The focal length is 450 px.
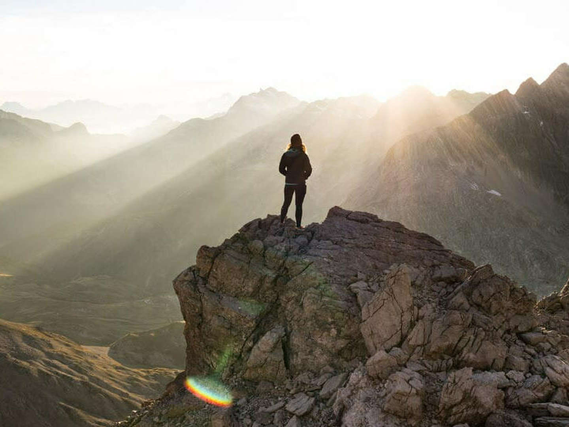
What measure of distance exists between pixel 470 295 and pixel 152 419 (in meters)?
9.07

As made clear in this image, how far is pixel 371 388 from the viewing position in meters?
9.61

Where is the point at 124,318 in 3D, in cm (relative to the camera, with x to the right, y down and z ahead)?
(-2764, 1810, 7794)

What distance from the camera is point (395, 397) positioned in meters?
8.98

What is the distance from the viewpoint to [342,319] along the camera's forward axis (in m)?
11.5

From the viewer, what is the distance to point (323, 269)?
1277cm

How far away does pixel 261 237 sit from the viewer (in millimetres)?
14609

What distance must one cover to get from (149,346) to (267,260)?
176ft

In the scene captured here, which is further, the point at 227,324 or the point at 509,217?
the point at 509,217

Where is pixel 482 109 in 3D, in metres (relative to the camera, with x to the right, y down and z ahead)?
(32.01, -16.85, 73.12)

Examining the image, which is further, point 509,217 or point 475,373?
point 509,217

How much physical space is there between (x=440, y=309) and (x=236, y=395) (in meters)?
5.50

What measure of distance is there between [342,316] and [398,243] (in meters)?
3.75

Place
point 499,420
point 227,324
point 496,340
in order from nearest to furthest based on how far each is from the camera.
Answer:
point 499,420 < point 496,340 < point 227,324

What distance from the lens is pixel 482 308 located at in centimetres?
1109

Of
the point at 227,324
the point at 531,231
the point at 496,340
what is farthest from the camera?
the point at 531,231

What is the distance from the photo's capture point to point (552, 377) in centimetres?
920

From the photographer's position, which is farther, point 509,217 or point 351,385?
point 509,217

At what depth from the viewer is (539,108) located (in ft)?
233

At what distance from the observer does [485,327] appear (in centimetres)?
1038

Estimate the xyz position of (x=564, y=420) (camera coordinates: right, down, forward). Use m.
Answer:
(5.08, 3.75, 8.21)

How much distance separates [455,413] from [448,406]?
6.5 inches

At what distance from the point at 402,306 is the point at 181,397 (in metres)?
6.53
